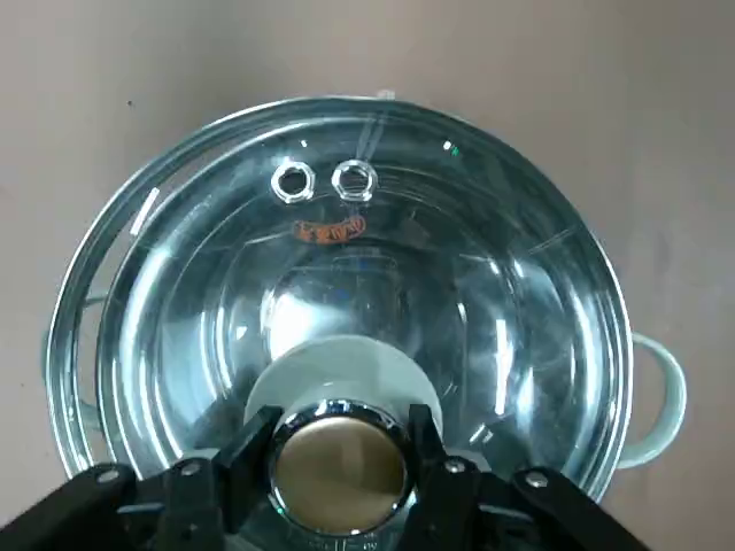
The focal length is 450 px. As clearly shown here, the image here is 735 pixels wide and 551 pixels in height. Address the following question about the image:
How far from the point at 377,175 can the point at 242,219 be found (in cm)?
6.5

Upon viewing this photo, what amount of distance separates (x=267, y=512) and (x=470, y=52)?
309 millimetres

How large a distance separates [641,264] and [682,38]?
0.16 m

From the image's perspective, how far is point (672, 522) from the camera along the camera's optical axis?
0.35 m

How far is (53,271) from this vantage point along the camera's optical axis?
12.93 inches

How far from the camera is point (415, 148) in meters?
0.19

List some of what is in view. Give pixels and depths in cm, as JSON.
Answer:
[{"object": "lid", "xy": [345, 265], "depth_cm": 25.6}]

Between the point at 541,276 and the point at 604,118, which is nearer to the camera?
the point at 541,276

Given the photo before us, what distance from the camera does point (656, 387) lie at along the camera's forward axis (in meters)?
0.34

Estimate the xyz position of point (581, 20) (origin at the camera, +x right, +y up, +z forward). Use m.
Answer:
(0.147, 0.182, 0.307)

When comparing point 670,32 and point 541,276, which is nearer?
point 541,276

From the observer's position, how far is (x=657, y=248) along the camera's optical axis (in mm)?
325

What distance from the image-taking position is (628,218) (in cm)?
32.3

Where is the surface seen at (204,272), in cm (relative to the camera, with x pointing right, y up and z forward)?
(-7.8, 0.4, 21.1)

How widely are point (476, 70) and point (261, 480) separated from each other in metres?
0.29

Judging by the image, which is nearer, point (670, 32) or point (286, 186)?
point (286, 186)

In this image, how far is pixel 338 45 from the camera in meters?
0.31

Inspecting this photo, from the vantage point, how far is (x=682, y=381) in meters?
0.24
